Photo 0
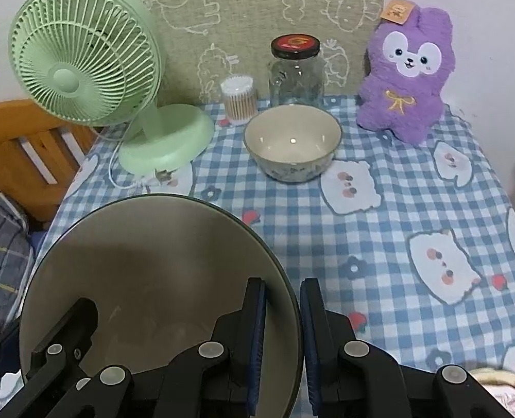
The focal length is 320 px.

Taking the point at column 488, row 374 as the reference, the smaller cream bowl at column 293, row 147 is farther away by 235 millimetres.
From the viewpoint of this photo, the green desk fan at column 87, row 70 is 286 millimetres away.
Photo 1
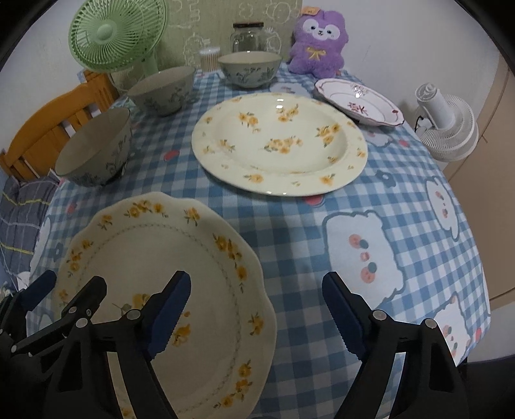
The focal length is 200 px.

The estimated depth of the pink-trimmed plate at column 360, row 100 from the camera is 315 millimetres.
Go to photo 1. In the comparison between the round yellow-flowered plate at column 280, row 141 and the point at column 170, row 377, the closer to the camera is the point at column 170, row 377.
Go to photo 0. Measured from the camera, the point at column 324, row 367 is 71 millimetres away.
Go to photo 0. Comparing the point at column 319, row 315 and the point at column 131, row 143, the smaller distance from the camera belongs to the point at column 319, row 315.
